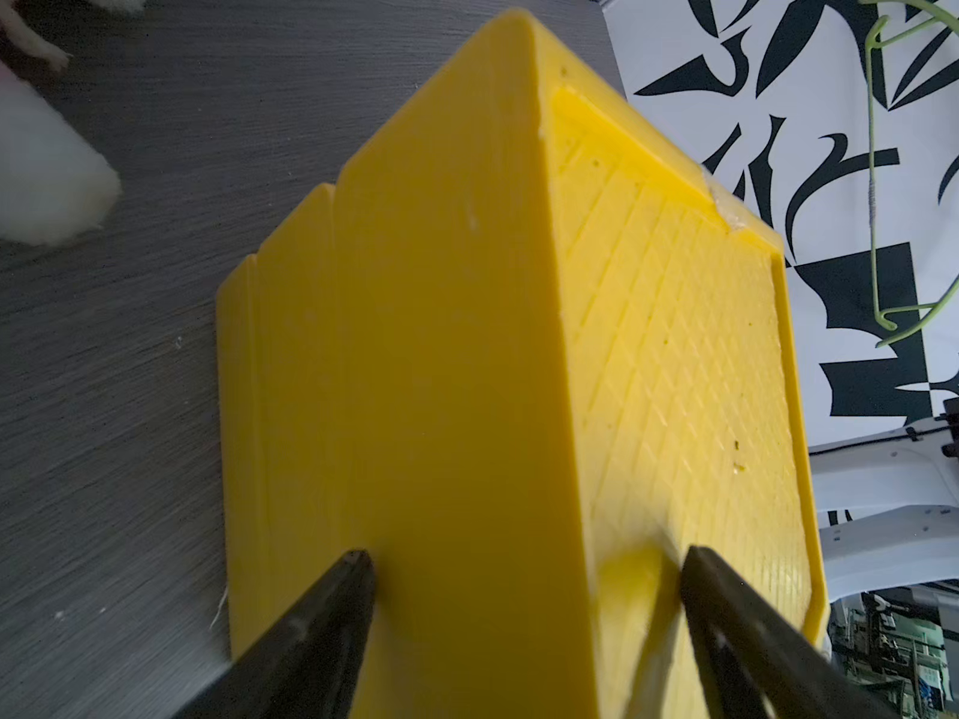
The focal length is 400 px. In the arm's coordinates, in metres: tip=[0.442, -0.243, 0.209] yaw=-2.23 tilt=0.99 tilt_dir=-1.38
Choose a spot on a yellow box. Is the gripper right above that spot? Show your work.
Yellow box: pixel (510, 402)
Spot straight below the gripper: (519, 572)
Gap right in the picture ≈ -0.024 m
Gap up in the picture ≈ 0.034 m
Picture right, in the arm's axes = (cos(yaw), sin(yaw)) = (cos(-2.23), sin(-2.23)) = (-0.612, -0.790)
Picture up, in the arm's axes = (-sin(yaw), cos(yaw)) = (0.790, -0.612)
Move = gap right × picture right + gap up × picture up = -0.024 × (-0.612, -0.790) + 0.034 × (0.790, -0.612) = (0.042, -0.002) m
Target = tip + move = (0.442, -0.243) + (0.042, -0.002) = (0.484, -0.245) m
Distance to move = √(0.042² + (-0.002)²) = 0.042 m
Lined up (within 0.02 m)? 0.042 ≥ 0.02, so no
